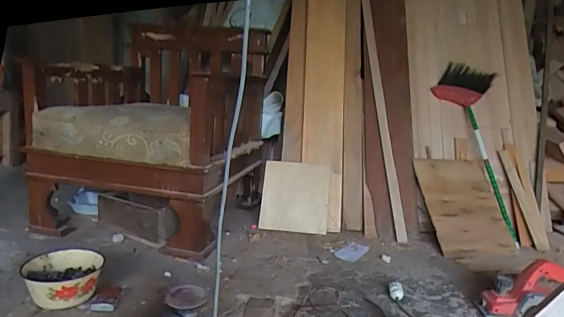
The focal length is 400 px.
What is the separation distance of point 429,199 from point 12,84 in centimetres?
205.5

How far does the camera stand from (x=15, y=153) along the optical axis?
2094mm

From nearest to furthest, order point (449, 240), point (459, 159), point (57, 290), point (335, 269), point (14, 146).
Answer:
point (57, 290)
point (335, 269)
point (449, 240)
point (459, 159)
point (14, 146)

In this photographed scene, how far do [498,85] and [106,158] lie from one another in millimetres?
1640

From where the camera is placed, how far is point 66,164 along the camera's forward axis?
1.270 meters

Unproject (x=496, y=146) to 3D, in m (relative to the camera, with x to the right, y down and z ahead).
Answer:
(0.916, -0.050, 1.722)

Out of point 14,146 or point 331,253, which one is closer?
point 331,253

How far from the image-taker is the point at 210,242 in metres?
1.323

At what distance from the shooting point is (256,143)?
1670 mm

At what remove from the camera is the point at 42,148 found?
4.153 ft

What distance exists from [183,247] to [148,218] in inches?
5.82

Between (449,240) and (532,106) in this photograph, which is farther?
(532,106)

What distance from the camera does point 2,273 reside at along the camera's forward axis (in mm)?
1091

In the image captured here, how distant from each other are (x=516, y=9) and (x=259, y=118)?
1849mm

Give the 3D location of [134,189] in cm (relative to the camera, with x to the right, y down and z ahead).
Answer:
(-46.0, 9.6, 126.2)

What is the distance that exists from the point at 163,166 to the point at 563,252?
149.4cm

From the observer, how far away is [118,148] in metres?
1.203

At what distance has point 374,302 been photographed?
1110 mm

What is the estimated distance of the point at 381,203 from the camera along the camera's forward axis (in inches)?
61.99

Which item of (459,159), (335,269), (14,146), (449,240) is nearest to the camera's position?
(335,269)

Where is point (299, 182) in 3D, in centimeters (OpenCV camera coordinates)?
(6.7, 8.8, 151.0)

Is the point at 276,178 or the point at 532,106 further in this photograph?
the point at 532,106

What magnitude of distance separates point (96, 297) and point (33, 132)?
0.605m
